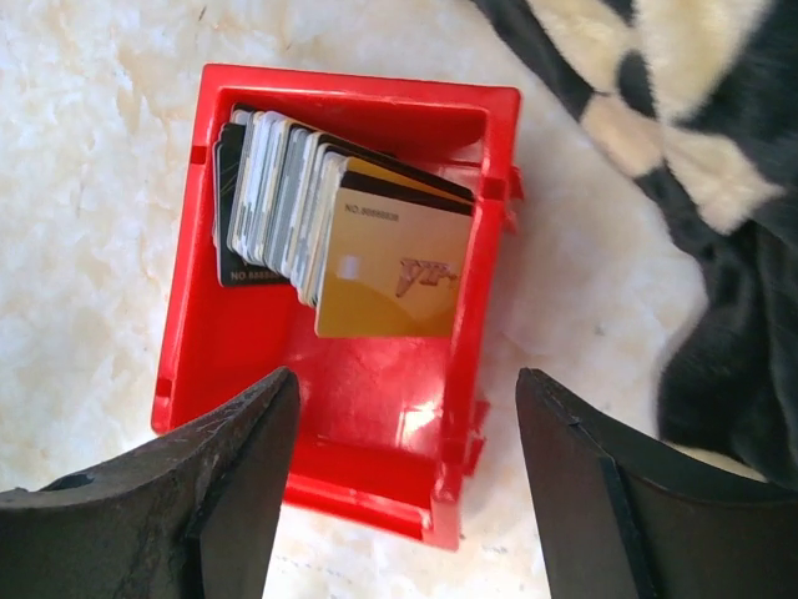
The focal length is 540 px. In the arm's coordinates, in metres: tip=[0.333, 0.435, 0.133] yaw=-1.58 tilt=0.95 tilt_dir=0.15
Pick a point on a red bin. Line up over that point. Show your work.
Red bin: at (389, 443)
Going straight down, the gripper lands at: (461, 361)
Offset right in the picture ≈ -0.035 m
Offset up in the picture ≈ -0.041 m
Picture right, in the arm's axes = (cos(yaw), sin(yaw)) = (cos(-1.58), sin(-1.58)) = (-0.009, -1.000)
Picture up, in the arm's axes = (-sin(yaw), cos(yaw)) = (1.000, -0.009)
Move = offset right × picture right + offset up × picture up = -0.035 × (-0.009, -1.000) + (-0.041) × (1.000, -0.009) = (-0.041, 0.035) m
New position = tip + move = (0.333, 0.435) + (-0.041, 0.035) = (0.292, 0.470) m
Distance to move = √((-0.041)² + 0.035²) = 0.054 m
Lined up before moving (within 0.02 m)? 0.054 ≥ 0.02, so no
